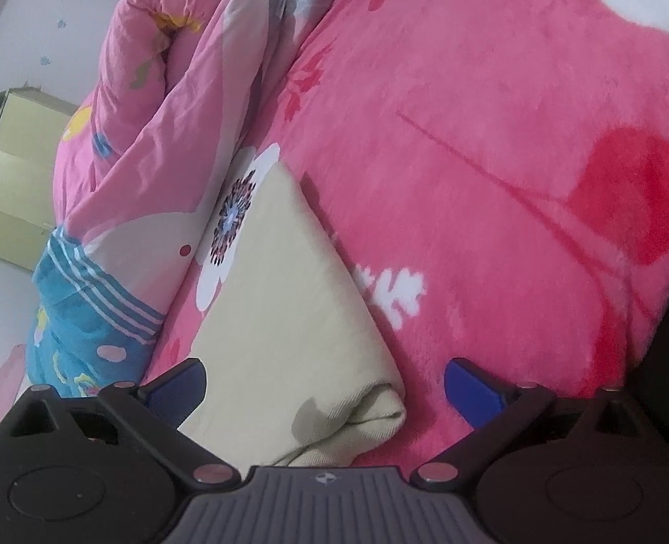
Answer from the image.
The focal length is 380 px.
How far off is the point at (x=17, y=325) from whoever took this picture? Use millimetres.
1597 millimetres or so.
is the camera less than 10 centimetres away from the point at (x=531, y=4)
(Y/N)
N
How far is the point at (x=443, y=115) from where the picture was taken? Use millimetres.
Estimated at 192 millimetres.
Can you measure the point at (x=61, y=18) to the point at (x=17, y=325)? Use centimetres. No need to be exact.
approx 202 centimetres
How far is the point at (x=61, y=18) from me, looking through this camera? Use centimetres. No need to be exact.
I'd estimate 166 centimetres.
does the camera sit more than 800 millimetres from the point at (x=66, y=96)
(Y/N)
Y
